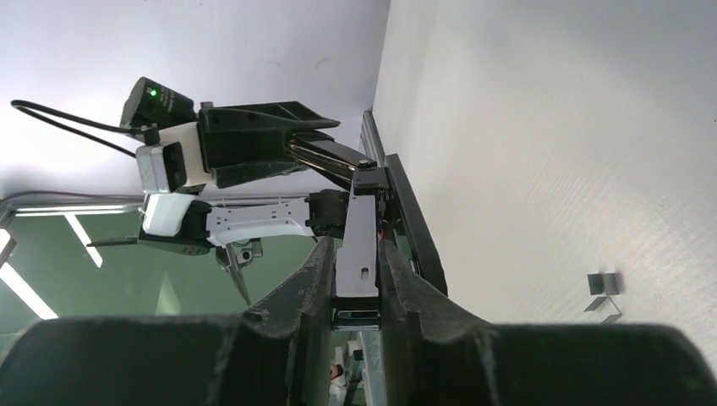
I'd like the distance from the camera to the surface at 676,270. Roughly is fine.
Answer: approximately 18 cm
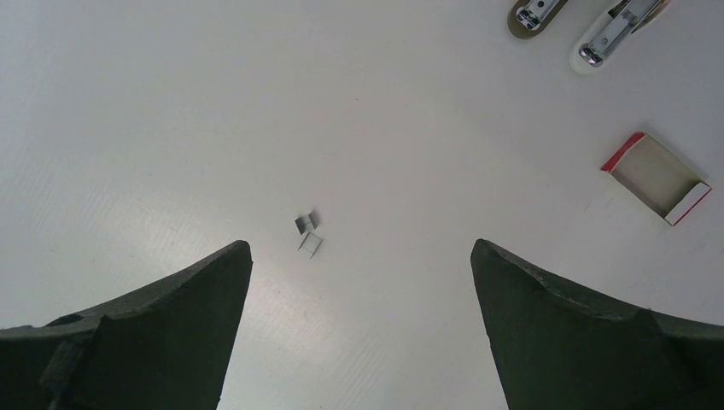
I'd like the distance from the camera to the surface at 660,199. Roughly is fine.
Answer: approximately 27 cm
